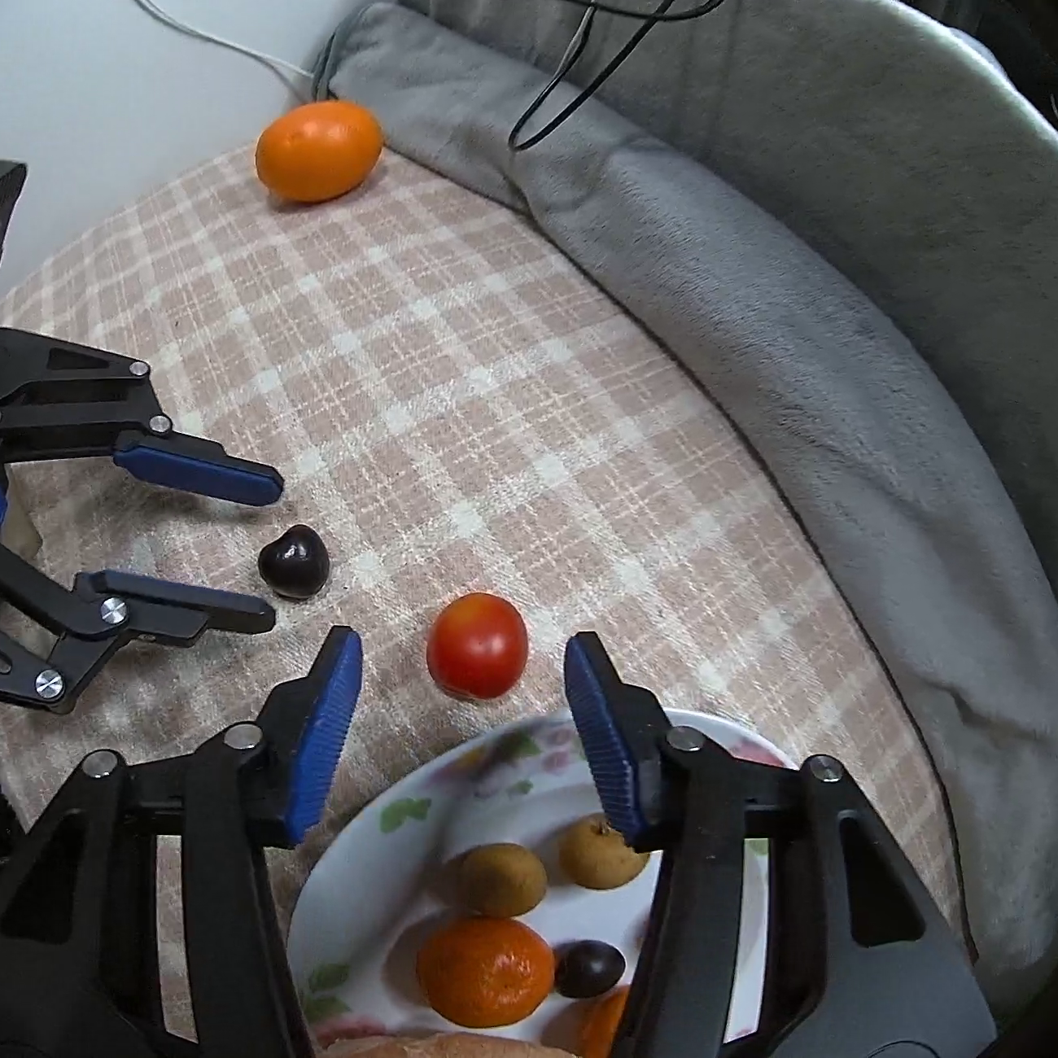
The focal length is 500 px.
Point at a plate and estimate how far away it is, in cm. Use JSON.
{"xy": [375, 894], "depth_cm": 11.3}
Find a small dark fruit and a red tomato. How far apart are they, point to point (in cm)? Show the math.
Small dark fruit: at (294, 563), depth ~ 15.5 cm
Red tomato: at (479, 633), depth ~ 14.0 cm
Difference in the image plane ~ 6.2 cm
Depth difference = 15.5 - 14.0 = 1.5 cm
Distance = sqrt(difference in the image plane**2 + depth difference**2) = sqrt(6.2**2 + 1.5**2) = 6.4 cm
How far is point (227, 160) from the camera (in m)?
0.279
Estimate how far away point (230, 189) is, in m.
0.261
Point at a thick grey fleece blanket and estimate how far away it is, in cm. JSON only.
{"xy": [886, 475], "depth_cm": 14.1}
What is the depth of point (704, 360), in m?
0.188
